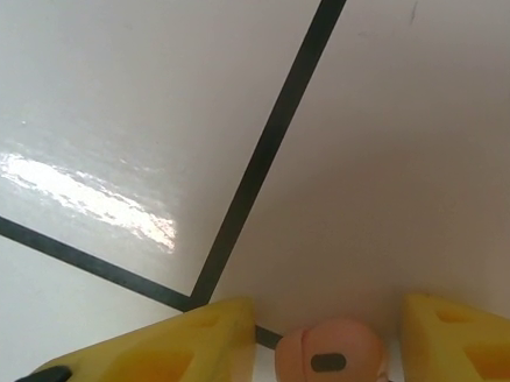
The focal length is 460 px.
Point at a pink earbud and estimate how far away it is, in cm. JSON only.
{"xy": [332, 362], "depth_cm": 8.3}
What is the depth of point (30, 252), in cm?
9.2
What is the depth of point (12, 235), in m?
0.091
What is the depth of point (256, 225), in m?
0.089
